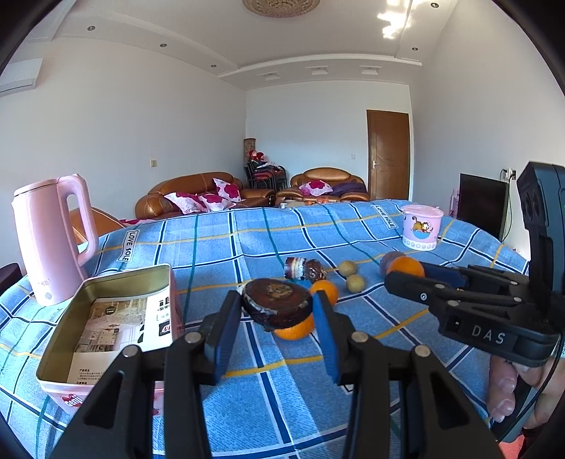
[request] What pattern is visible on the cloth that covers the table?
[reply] The cloth has a blue checked pattern with white, dark and yellow lines.
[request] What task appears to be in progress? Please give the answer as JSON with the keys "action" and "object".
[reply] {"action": "gripping and moving an item above the table", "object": "dark, rounded object"}
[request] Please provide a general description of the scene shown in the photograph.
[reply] The photograph shows a high-ceilinged room with a table covered by a blue checked cloth, on which stand a pink jug, a rectangular container lined with newspaper, a small pink tub and several round, fruit-like objects. Black gripper fingers hold a dark, rounded object in the foreground, and another black gripper is visible on the right near a person's hand. Brown sofas with pink and white cushions, a wooden door and a dark screen can be seen in the background.
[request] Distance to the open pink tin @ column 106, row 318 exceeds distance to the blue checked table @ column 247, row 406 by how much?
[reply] approx. 0.08 metres
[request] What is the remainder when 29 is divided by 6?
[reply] The remainder is 5.
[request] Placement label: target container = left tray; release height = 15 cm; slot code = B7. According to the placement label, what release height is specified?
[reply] The specified release height is 15 cm.
